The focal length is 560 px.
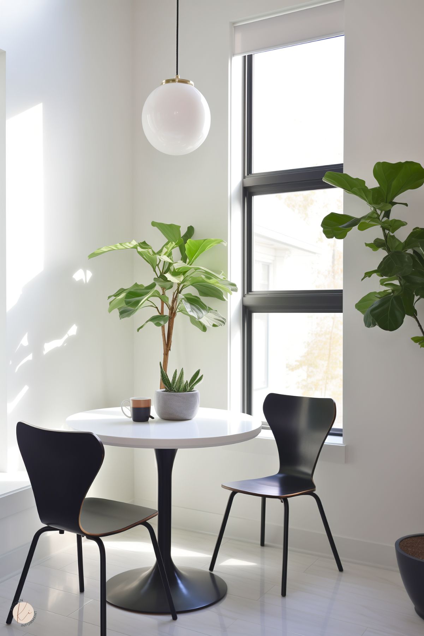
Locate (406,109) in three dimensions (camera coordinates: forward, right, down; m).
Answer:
(2.82, 0.98, -1.05)

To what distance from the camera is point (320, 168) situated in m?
3.23

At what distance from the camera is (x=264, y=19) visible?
326 centimetres

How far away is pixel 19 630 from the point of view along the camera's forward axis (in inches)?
86.6

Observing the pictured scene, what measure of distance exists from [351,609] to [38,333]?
196 cm

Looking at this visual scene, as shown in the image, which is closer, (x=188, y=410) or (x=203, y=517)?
(x=188, y=410)

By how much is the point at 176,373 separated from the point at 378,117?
1662 mm

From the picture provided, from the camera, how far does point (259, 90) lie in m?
3.49

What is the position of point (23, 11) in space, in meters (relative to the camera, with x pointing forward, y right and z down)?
(2.82, -0.94, -1.53)

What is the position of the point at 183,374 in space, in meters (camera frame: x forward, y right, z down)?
(3.21, -0.16, 0.32)

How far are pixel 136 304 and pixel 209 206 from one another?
89cm

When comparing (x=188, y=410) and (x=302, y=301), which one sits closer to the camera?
(x=188, y=410)

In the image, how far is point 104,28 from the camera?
11.1ft

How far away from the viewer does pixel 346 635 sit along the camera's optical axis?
2.21 meters

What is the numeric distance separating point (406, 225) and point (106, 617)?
7.23ft

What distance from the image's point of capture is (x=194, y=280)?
309 cm

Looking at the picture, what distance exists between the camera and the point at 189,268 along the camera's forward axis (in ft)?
9.89

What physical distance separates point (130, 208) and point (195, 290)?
0.72m

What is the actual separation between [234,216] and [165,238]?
0.46m

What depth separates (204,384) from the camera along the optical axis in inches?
134
